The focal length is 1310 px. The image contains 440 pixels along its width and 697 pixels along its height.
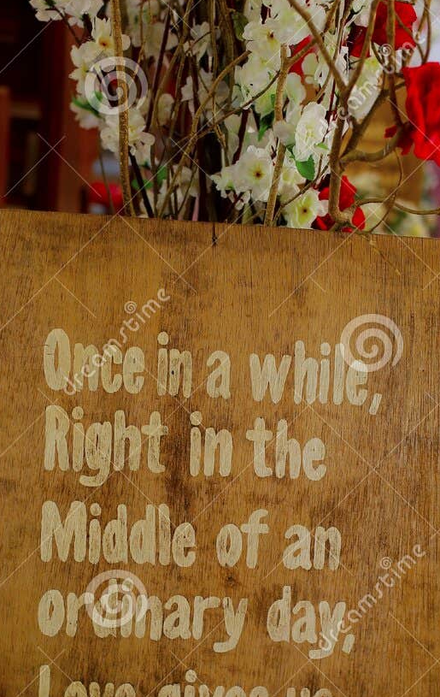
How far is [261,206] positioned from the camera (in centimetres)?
150

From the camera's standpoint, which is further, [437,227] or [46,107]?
[437,227]

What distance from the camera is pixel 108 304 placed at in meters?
1.41

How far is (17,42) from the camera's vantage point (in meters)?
4.74

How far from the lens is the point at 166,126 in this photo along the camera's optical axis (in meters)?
1.61

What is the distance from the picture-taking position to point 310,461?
145 centimetres

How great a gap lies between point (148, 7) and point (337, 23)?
24cm

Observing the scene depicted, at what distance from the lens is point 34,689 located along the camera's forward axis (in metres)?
1.43

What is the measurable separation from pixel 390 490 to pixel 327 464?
76 millimetres

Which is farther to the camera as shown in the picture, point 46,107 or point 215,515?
point 46,107

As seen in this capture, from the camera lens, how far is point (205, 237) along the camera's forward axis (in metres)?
1.41

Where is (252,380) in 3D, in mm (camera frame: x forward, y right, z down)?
(1438, 36, 36)

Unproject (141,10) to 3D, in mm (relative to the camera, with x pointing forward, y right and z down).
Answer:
(1591, -92, -393)

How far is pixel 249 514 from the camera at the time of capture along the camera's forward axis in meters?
1.44

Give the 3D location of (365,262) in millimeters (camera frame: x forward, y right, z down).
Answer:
(1427, 157, -92)

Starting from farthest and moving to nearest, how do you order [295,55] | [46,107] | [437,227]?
[437,227]
[46,107]
[295,55]

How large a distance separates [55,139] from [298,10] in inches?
125

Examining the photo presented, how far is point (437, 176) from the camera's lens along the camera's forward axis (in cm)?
793

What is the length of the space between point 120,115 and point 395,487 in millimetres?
503

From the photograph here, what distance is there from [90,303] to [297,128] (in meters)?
0.28

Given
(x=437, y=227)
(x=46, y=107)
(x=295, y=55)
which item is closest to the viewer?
(x=295, y=55)

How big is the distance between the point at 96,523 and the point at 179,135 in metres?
0.49

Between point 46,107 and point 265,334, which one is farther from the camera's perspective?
point 46,107
